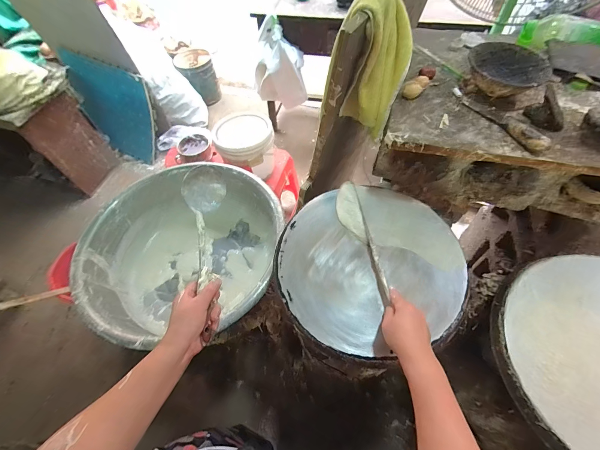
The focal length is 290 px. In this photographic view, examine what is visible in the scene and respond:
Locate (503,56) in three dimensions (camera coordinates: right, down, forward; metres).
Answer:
(0.423, -0.350, 0.593)

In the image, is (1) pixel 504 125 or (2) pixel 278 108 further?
(2) pixel 278 108

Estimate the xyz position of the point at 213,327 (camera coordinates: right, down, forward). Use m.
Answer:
(-0.140, 0.164, 0.460)

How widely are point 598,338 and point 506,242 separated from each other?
602mm

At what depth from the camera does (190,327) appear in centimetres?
42.5

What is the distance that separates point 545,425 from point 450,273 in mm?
256

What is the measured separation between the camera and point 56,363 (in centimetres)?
135.3

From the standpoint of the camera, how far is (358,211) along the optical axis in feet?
2.015

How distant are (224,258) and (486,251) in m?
1.007

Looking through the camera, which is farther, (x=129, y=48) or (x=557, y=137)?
(x=129, y=48)

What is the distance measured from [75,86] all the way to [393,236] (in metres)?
1.994

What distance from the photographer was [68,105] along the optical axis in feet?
5.323

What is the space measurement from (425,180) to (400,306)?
401 mm

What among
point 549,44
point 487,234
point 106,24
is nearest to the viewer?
point 549,44

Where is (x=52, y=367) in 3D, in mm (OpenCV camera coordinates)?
(-1165, 669, 1345)

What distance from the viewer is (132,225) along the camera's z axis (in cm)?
95.3

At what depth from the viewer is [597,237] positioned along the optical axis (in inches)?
26.35

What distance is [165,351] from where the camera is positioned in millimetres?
405

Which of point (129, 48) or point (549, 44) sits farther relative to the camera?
point (129, 48)

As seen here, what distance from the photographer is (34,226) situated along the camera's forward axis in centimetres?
175.6

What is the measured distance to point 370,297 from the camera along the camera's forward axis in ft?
1.782

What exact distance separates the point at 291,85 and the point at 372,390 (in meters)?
1.672

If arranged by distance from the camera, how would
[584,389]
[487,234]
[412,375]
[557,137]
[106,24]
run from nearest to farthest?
[412,375] < [584,389] < [557,137] < [487,234] < [106,24]
